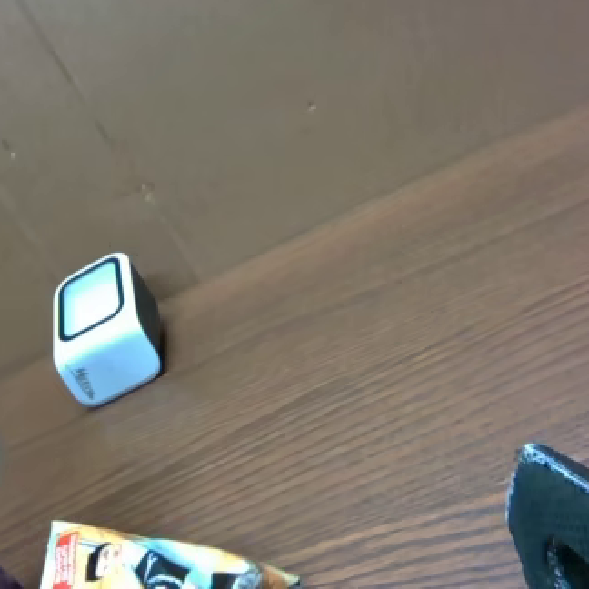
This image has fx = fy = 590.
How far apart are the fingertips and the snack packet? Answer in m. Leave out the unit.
0.224
